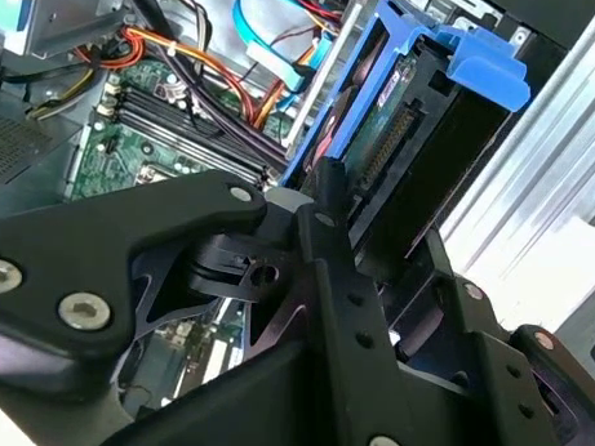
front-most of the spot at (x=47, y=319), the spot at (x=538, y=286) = spot at (x=47, y=319)
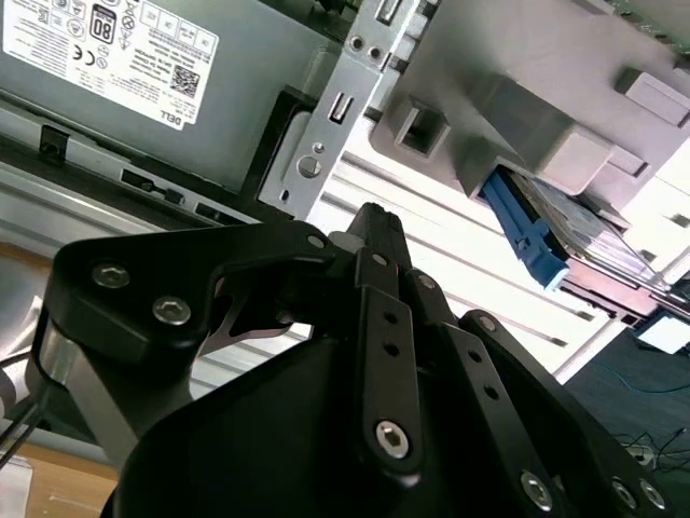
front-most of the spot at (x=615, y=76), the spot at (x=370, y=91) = spot at (x=370, y=91)
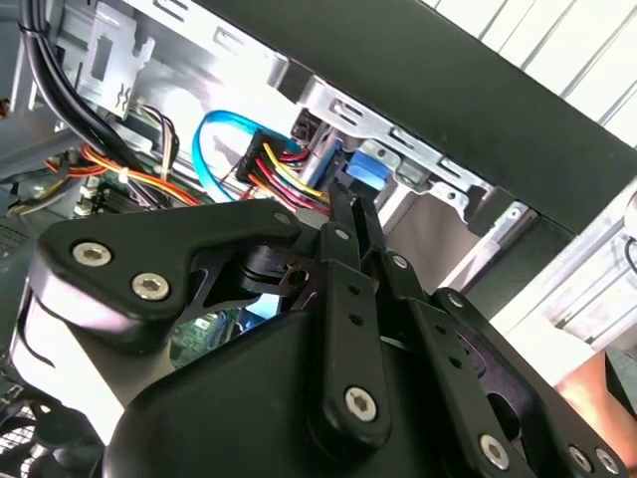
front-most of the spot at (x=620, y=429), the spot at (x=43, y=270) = spot at (x=43, y=270)
